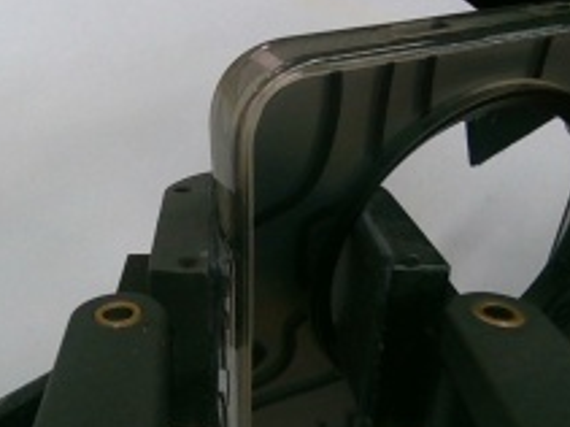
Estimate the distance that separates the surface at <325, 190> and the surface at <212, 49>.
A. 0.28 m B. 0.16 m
A
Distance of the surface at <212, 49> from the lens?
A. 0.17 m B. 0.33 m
B
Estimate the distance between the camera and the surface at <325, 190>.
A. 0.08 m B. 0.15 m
A
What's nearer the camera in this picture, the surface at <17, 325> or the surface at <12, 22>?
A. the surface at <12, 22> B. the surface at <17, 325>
B
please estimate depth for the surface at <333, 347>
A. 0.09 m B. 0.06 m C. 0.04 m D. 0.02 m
A
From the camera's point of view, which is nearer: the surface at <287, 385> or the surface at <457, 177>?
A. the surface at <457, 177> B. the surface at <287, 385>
B
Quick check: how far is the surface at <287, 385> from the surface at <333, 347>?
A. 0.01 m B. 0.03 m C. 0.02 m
A
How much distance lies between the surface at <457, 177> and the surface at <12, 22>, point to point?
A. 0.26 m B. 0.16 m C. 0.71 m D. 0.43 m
A
